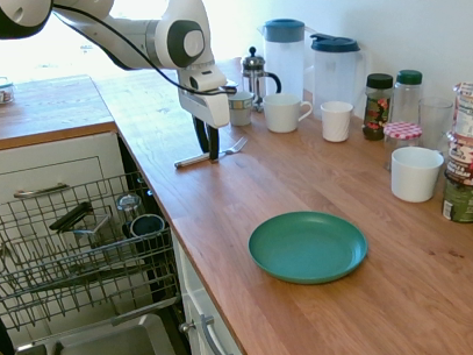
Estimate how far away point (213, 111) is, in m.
0.929
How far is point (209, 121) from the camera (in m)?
0.959
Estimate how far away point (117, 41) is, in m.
0.841
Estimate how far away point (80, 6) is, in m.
0.621
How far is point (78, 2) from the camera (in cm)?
61.4
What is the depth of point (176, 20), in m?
0.826
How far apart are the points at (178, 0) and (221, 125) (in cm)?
24.7
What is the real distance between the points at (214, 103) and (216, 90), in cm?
3.1
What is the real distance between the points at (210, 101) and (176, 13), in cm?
17.3
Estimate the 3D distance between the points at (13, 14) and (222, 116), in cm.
49.5
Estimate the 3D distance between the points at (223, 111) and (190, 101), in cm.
13.1
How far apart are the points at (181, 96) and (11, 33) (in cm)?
58.7
